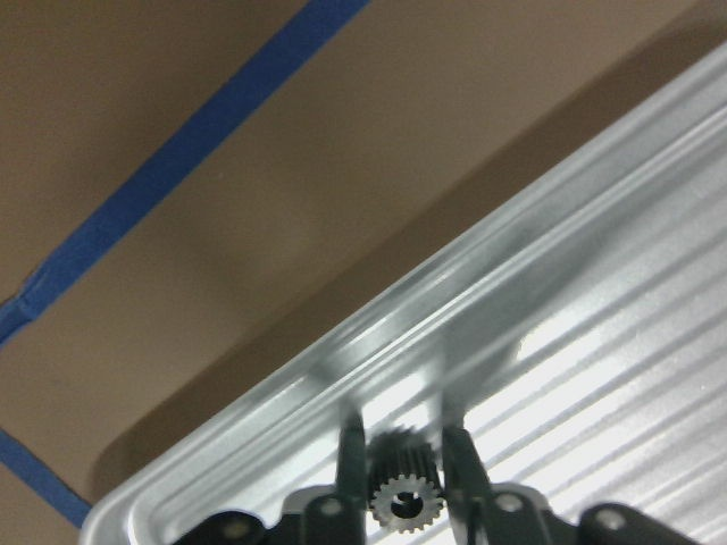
Prompt: For this image, determine the depth of the spot at pixel (38, 408).
Response: Looks like 16.1 cm.

Prompt: how far away is the spot at pixel (216, 468) from the camera in this shot
Response: Around 16.2 cm.

Prompt: Does the gap between the lens and the ribbed metal tray at (591, 342) exceed 8.5 cm?
Response: Yes

Prompt: How far back from the lens is the spot at pixel (554, 333)?
Response: About 15.0 cm from the camera.

Prompt: depth from camera for the spot at pixel (284, 122)
Response: Maybe 14.0 cm.

